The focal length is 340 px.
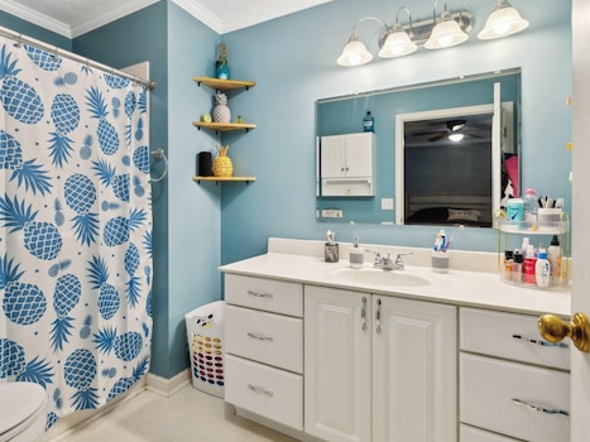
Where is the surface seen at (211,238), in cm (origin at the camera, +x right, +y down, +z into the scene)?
(-61, 12, 237)

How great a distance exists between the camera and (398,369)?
1.40 metres

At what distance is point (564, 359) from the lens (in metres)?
1.18

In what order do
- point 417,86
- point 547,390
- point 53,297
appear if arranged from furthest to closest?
point 417,86, point 53,297, point 547,390

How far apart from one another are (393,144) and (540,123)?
64 centimetres

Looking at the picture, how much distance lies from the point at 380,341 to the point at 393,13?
1.71m

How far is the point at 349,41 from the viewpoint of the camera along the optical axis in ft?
6.28

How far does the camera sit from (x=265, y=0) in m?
2.10

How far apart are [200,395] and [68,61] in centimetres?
203

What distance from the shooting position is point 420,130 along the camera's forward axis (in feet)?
6.17

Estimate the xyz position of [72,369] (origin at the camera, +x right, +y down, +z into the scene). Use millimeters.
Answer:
(-1140, 757, 1642)

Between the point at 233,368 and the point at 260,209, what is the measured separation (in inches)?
39.9

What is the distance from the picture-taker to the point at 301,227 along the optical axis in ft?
7.18

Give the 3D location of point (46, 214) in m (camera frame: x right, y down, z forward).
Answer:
(-1.20, -0.03, 1.50)

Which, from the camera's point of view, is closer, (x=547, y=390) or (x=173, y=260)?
(x=547, y=390)

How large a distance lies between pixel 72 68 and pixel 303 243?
63.0 inches

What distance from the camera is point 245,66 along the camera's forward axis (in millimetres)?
2288

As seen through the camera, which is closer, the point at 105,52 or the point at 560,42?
the point at 560,42

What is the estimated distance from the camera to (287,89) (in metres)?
2.17

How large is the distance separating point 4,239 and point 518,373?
2.04 meters

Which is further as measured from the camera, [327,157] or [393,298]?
[327,157]

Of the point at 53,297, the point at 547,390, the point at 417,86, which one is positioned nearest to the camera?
the point at 547,390

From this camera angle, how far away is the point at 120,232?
1849 mm
